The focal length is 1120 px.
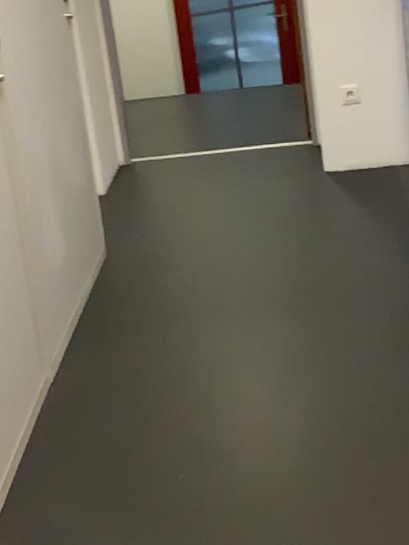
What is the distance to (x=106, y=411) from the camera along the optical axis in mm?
3244

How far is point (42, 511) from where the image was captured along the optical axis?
283 centimetres

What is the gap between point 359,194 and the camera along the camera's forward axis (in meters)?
4.66

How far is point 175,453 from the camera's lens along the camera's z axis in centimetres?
300

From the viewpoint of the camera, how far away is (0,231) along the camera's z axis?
3.10m

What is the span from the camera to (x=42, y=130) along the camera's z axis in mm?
3712

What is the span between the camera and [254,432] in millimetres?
3043

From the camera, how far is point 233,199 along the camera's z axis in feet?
15.6

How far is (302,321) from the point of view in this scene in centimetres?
361
